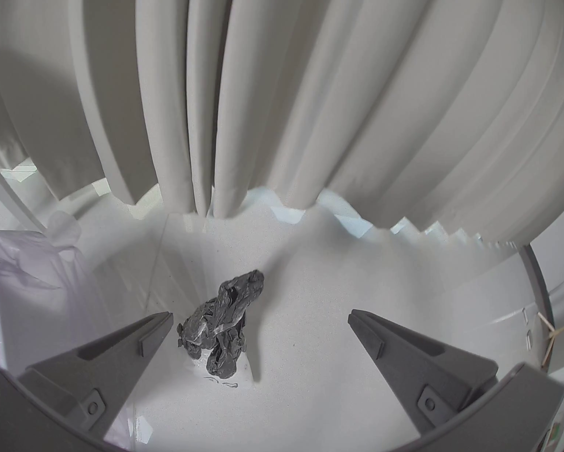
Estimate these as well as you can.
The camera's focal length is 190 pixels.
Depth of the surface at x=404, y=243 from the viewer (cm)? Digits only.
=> 53.6
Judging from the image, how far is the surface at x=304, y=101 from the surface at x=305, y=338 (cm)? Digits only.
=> 41.1
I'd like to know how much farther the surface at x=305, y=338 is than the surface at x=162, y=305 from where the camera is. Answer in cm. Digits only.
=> 4.4
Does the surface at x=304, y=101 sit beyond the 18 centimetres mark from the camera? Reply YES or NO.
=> YES
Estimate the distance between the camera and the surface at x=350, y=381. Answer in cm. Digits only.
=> 28.9
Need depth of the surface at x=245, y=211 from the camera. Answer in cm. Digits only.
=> 43.8
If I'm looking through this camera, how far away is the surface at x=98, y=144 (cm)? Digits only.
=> 21.0
